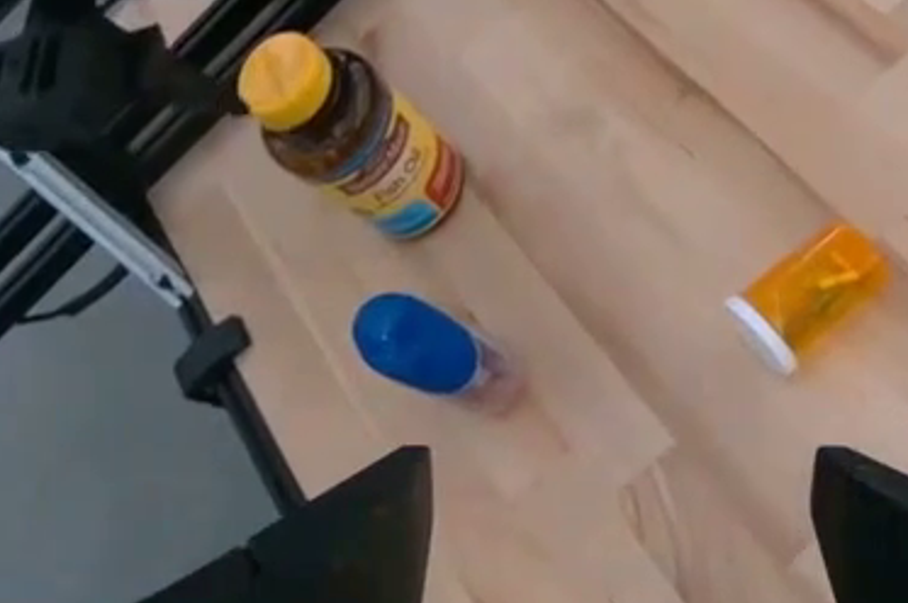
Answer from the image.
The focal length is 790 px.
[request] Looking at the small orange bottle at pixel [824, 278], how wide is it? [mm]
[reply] About 38 millimetres.
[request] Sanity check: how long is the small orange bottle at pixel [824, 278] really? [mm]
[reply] Best guess, 75 millimetres.
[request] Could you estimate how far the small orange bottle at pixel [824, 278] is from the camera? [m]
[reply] I'd say 0.364 metres.
